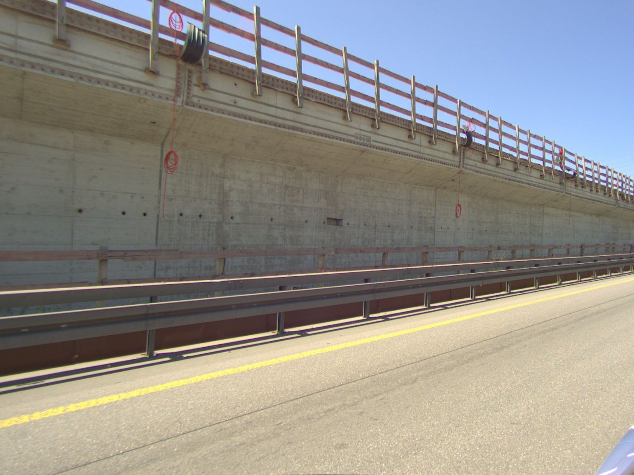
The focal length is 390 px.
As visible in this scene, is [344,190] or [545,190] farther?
[545,190]

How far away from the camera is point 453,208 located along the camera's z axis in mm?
15315

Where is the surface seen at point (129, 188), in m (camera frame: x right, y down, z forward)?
(-3.78, -0.96, 8.02)

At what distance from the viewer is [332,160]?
431 inches

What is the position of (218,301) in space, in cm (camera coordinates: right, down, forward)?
(-230, 142, 923)

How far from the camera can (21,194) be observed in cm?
698

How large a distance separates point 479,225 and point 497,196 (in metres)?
2.01

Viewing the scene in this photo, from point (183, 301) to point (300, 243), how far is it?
3.38 metres

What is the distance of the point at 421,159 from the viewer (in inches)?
489

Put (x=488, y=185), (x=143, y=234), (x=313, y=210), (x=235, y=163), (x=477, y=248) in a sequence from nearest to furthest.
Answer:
1. (x=143, y=234)
2. (x=235, y=163)
3. (x=313, y=210)
4. (x=477, y=248)
5. (x=488, y=185)

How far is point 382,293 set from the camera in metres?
7.39

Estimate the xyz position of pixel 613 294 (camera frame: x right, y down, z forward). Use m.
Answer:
(8.03, 1.48, 10.45)

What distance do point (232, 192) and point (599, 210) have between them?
88.2ft

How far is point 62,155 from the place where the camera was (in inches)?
288

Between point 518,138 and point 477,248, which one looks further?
point 518,138

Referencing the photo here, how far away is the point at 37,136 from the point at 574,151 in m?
23.5

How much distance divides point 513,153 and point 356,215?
28.7 ft

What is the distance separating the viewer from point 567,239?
22.9 meters

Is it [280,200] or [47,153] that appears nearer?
[47,153]

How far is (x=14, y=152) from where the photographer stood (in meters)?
6.88

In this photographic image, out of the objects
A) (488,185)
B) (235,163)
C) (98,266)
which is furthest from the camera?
(488,185)

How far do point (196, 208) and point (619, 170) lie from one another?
94.4 feet

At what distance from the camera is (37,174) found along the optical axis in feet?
23.3
